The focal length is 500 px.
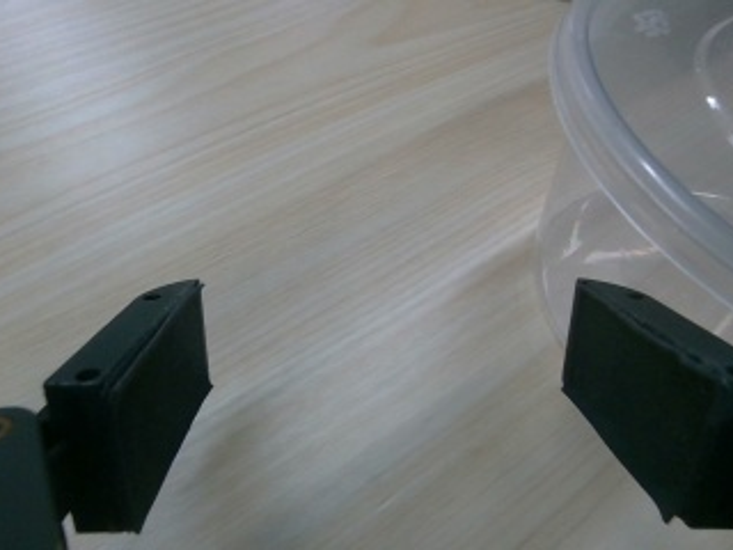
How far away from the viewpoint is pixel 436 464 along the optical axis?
116 millimetres

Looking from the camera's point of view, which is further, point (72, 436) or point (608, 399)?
point (608, 399)

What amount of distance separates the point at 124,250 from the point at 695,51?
241 millimetres

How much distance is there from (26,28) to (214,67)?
83 mm

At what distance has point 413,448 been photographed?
0.385 feet

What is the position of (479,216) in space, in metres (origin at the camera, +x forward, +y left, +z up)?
(0.158, -0.035, 0.018)

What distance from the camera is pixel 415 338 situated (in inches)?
5.25

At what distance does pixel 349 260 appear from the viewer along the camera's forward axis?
0.478 ft

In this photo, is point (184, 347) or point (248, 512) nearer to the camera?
point (184, 347)

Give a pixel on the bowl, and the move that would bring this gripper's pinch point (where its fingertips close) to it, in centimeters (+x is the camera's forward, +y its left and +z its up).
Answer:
[713, 173], offset (6.2, -11.5, 4.3)

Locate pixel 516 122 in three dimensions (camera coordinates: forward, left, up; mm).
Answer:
(184, -55, 56)

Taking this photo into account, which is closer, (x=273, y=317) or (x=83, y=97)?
(x=273, y=317)

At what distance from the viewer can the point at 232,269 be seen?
0.142 m

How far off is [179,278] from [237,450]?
52mm

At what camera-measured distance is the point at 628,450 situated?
0.081 meters

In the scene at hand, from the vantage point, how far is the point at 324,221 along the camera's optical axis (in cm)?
15.3

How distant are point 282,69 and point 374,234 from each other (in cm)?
8.7

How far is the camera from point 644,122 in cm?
18.8
